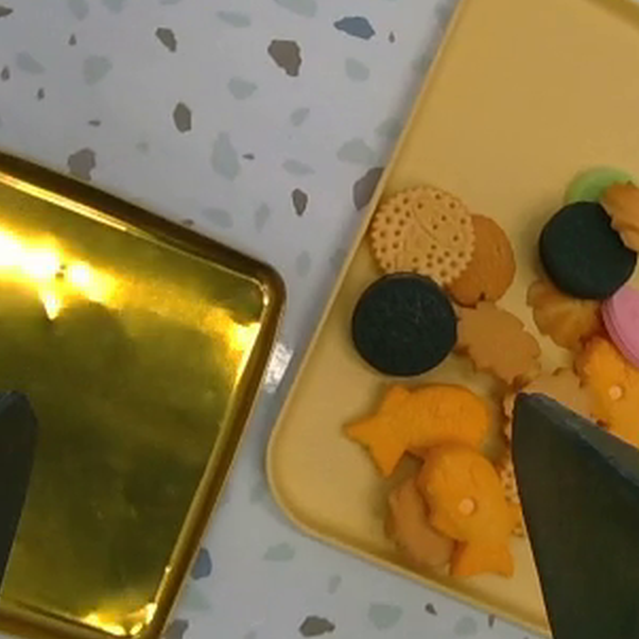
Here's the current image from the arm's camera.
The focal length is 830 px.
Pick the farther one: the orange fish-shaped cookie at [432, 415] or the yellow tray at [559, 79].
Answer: The yellow tray
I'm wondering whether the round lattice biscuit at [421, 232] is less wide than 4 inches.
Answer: Yes
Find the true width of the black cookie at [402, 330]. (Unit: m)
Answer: 0.045 metres
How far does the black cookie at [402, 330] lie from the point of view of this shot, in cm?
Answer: 36.1 centimetres
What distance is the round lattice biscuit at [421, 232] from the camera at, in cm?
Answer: 37.4 centimetres
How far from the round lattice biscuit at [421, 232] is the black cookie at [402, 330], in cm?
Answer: 4.6 centimetres
